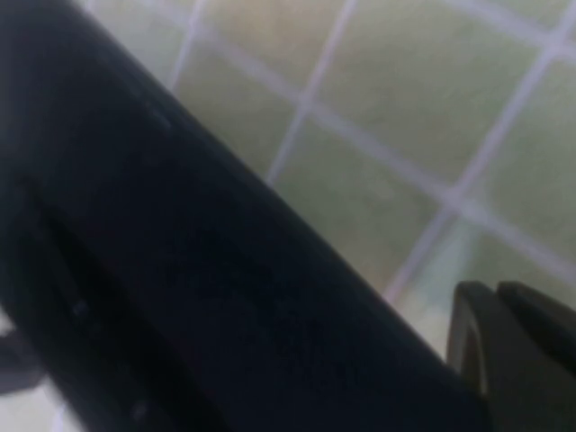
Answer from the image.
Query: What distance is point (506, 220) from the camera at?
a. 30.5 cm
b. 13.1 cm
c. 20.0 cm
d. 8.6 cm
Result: b.
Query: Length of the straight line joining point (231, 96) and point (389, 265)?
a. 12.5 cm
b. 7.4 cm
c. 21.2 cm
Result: b.
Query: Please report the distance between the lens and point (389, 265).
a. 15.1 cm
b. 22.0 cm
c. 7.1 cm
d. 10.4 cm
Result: a.
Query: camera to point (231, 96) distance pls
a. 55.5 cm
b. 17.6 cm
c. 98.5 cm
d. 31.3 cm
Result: b.
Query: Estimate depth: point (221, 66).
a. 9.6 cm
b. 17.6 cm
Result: b.
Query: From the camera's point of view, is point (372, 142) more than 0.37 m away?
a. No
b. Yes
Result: a.
